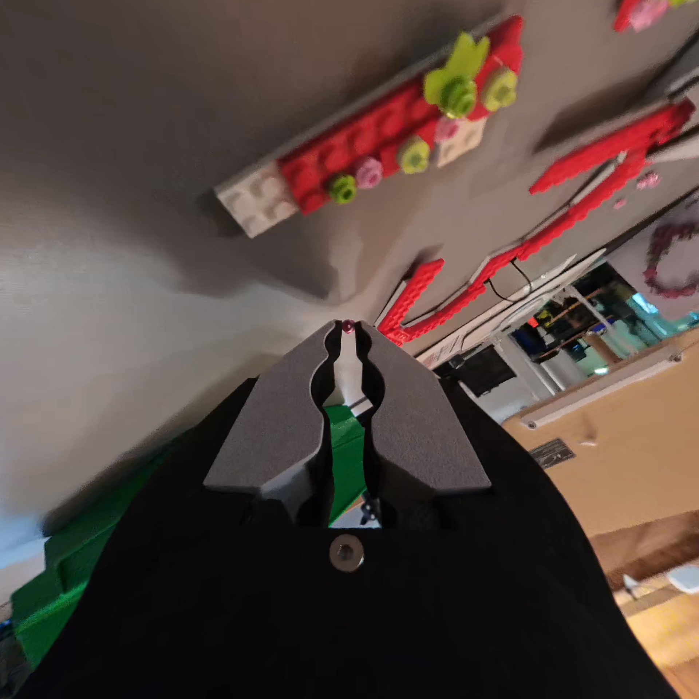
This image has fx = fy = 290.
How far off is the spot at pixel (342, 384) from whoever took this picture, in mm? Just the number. 319
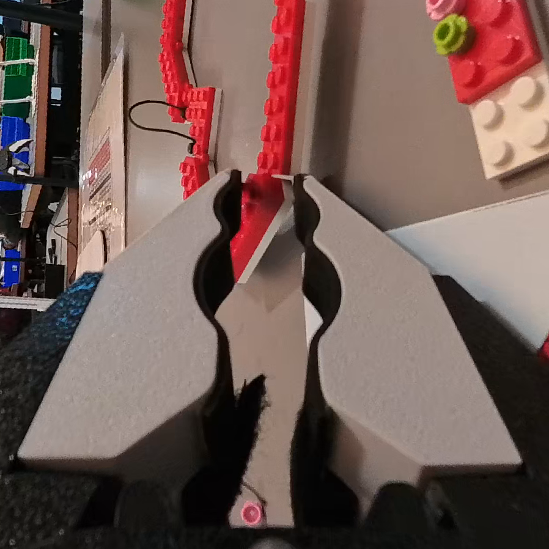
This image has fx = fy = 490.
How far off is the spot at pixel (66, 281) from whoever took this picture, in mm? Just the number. 1543
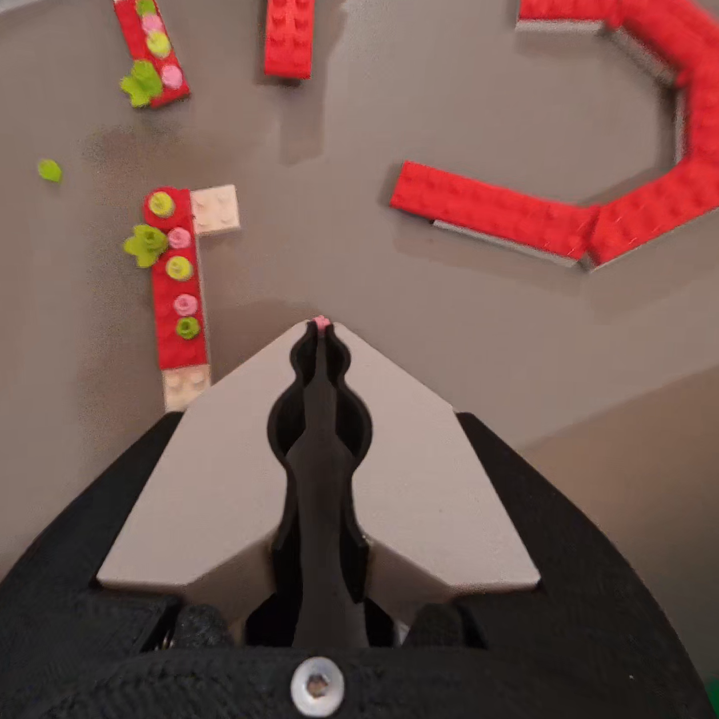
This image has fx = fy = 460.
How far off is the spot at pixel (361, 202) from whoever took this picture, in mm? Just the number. 167
